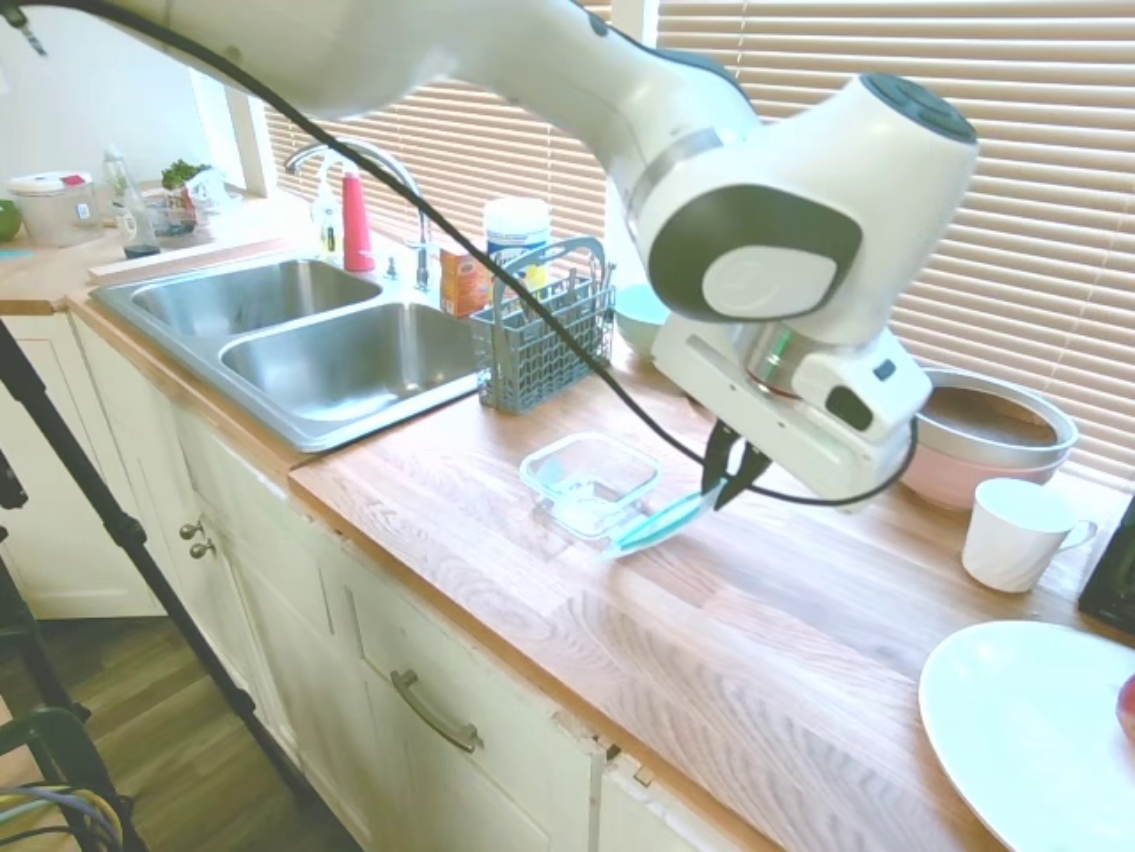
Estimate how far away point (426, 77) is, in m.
0.30
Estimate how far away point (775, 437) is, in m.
0.50
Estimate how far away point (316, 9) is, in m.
0.23
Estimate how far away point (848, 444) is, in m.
0.46
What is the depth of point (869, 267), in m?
0.37
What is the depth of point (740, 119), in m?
0.37
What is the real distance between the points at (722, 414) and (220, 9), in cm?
40.0
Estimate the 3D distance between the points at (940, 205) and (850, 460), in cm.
17.3
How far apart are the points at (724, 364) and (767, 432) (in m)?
0.06
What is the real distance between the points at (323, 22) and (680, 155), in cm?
18.4
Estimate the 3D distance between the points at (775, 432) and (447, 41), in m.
0.33
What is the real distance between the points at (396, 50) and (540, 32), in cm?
13.0
